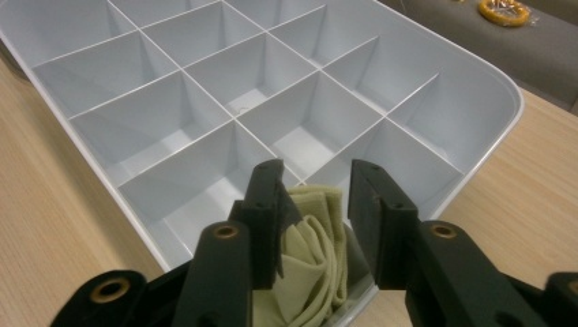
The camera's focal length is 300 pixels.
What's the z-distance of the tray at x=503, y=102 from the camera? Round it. Approx. 20 centimeters.
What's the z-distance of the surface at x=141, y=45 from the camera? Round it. Approx. 24 centimeters.
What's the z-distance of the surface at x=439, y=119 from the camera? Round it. Approx. 25 centimeters.
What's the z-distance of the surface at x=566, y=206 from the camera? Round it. Approx. 24 centimeters.
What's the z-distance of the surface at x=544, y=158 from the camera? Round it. Approx. 27 centimeters.
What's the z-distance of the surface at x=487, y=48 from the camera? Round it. Approx. 169 centimeters.
